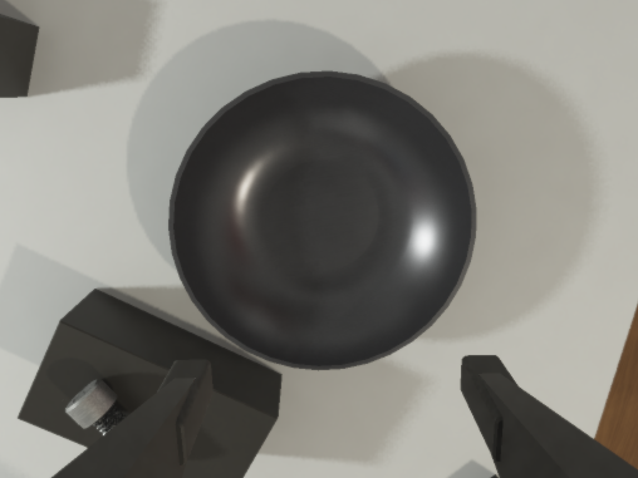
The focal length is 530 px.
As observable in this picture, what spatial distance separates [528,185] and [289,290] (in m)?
0.173

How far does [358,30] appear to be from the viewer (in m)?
0.321

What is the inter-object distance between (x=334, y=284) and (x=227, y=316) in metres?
0.075

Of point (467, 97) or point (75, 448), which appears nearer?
point (467, 97)

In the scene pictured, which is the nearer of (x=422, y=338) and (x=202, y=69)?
(x=202, y=69)

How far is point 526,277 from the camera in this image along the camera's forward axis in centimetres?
36.6

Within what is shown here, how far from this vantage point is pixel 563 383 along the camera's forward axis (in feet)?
1.274

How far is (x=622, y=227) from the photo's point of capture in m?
0.358

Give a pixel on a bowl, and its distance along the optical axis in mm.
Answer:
(322,220), 348 mm

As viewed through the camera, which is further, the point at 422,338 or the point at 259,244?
the point at 422,338

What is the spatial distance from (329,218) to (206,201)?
0.080 meters

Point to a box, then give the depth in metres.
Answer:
[137,373], 0.319 metres

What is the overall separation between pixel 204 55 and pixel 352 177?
11.8 centimetres

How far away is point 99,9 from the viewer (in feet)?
1.034

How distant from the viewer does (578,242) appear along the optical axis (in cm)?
36.0

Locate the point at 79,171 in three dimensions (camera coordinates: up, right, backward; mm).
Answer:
(44, -154, -340)

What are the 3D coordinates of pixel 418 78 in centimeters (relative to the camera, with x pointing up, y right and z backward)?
(10.0, 6.2, -32.9)

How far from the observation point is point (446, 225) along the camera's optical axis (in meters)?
0.328

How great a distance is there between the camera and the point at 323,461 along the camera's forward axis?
402mm

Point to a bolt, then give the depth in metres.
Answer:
[96, 407], 0.299 metres
